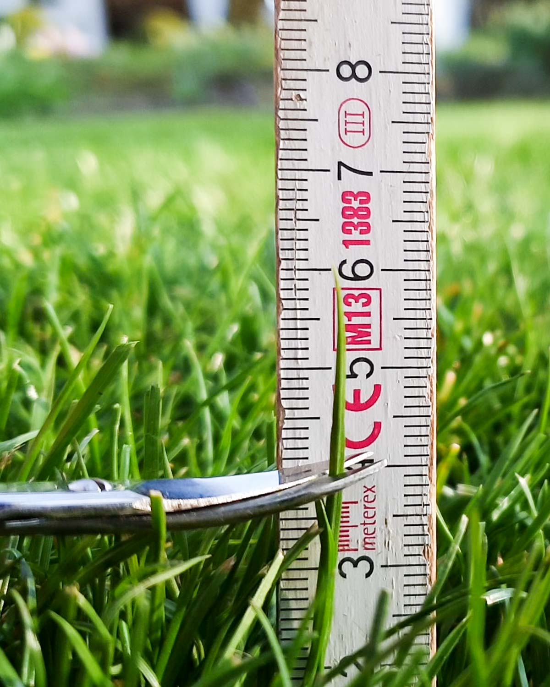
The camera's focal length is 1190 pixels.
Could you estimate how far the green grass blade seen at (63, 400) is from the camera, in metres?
About 0.141 metres.
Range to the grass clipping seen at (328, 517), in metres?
About 0.126 metres.
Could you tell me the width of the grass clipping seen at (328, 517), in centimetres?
About 0.2 centimetres.
